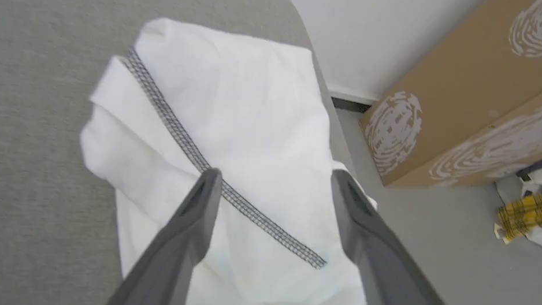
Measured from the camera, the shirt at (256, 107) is 17.5 cm away.
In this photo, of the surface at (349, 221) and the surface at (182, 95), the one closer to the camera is the surface at (349, 221).
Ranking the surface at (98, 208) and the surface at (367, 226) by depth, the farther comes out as the surface at (98, 208).
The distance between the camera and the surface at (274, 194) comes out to 17.5 cm.
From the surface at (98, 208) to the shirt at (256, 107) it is 10.8 cm.
